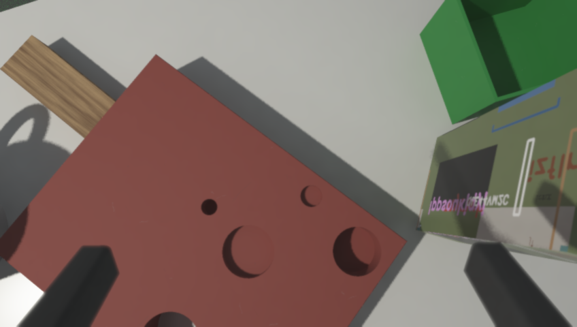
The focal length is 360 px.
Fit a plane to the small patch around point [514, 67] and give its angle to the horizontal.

0°

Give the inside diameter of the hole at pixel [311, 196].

0.6 inches

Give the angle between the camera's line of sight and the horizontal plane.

82°

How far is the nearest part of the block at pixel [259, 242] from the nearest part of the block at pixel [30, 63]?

0.2 inches

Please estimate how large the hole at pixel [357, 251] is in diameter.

1.2 inches

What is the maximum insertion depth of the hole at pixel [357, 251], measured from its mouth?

0.7 inches

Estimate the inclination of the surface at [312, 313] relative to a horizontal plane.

0°

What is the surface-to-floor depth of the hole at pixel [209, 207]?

0.5 inches

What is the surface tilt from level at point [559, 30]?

90°

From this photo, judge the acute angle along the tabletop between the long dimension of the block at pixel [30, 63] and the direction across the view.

38°

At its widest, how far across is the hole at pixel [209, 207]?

0.4 inches

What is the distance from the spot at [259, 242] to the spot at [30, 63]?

8.3 inches

